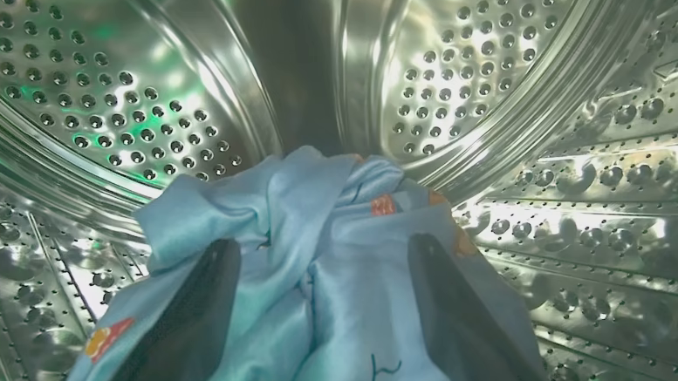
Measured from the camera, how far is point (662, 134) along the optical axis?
244mm

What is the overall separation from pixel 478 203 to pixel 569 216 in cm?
6.9

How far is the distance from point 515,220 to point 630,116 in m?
0.097

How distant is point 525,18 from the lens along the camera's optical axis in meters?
0.275

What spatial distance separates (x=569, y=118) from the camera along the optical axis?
0.967ft

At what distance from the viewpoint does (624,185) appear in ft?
0.838

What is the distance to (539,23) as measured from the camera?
277 mm

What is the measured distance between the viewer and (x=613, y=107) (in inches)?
10.74

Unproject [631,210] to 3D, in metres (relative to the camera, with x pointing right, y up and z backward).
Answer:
(0.168, -0.012, -0.248)

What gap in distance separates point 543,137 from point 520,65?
0.054 meters

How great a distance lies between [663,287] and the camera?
217 millimetres

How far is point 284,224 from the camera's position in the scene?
0.122 meters

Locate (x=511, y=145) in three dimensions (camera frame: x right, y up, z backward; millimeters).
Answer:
(127, 33, -318)

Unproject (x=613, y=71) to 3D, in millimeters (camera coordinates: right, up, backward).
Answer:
(180, 78, -277)

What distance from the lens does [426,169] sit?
33.0 cm
